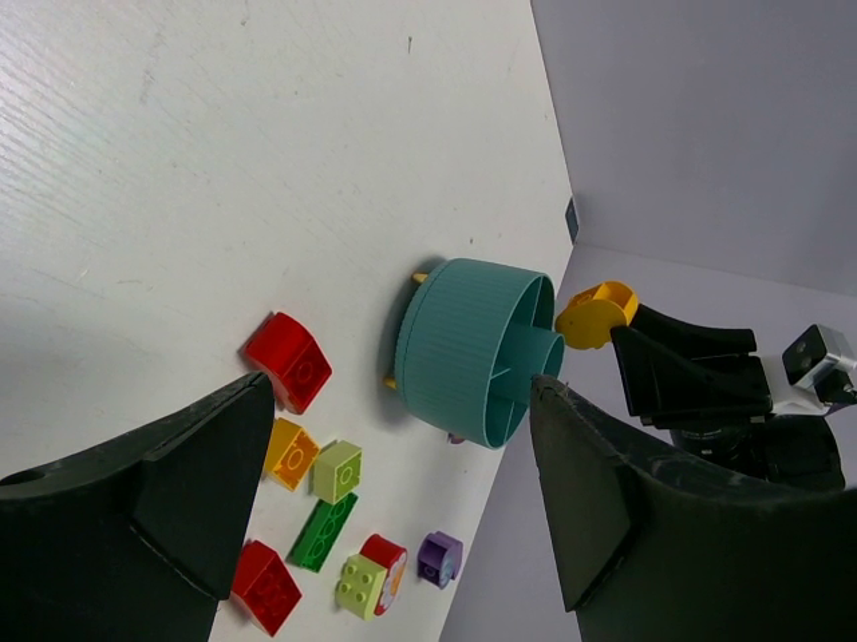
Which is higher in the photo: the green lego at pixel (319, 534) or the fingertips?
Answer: the fingertips
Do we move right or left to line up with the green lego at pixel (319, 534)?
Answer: left
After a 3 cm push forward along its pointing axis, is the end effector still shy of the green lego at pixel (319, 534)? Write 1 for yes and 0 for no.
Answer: 1
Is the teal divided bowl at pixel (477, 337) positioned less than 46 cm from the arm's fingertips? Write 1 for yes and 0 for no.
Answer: 1
